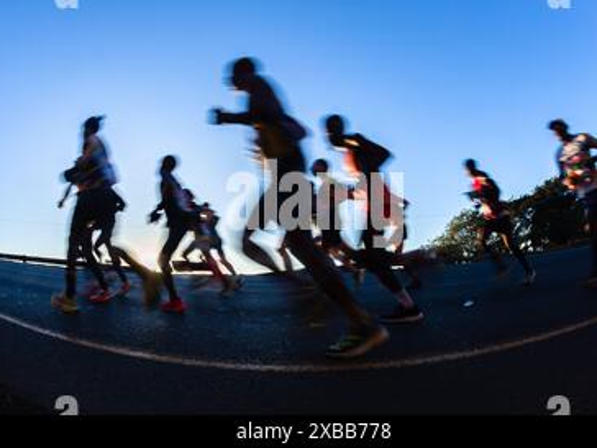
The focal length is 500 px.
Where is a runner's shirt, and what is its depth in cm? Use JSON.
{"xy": [579, 164], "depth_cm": 462.7}
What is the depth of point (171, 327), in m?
4.951
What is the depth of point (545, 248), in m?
5.119
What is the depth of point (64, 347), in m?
4.226
